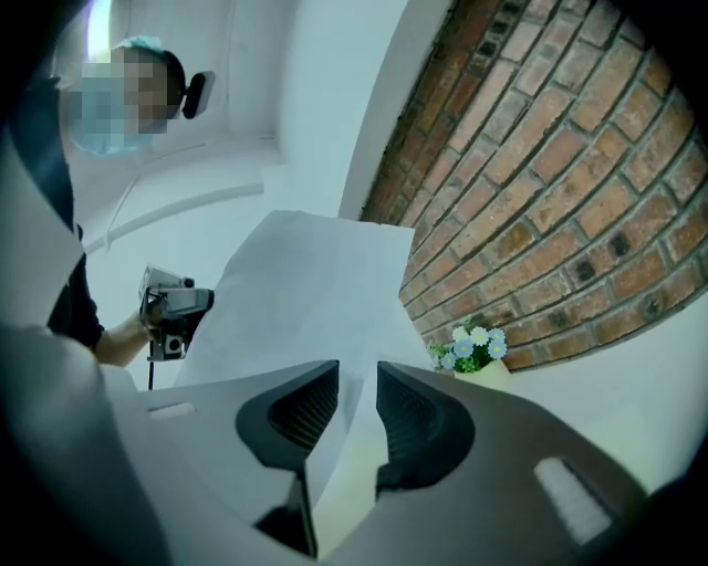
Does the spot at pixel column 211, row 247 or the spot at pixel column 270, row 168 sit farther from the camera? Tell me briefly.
The spot at pixel column 270, row 168 is deeper.
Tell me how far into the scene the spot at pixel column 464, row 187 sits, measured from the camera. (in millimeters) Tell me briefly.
The spot at pixel column 464, row 187 sits about 306 mm away.
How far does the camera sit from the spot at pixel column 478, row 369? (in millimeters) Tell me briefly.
Depth: 277 mm.
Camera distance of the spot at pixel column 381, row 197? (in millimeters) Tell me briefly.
About 554 mm.
